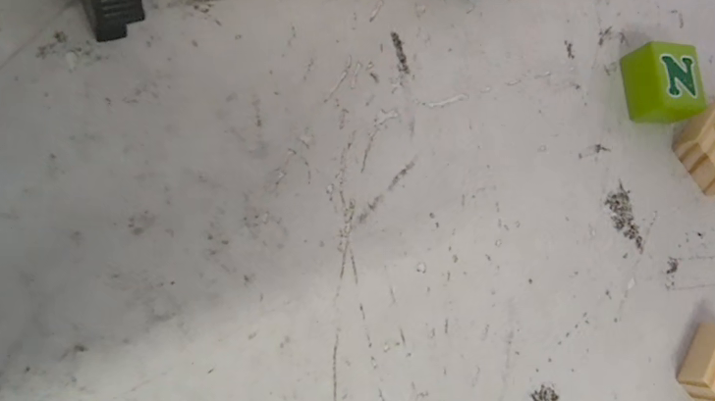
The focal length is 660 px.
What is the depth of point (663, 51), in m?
0.29
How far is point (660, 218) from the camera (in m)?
0.30
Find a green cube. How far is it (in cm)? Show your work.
Location: (666, 95)
Edge pixels: (625, 90), (700, 74)
Size in pixels = √((700 − 625)² + (90 − 74)²) = 77 px
True size ≈ 3.4 cm
Depth = focal length × true size ÷ size in pixels = 660 × 3.4 ÷ 77 = 29.1 cm
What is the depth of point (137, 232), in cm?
19.3
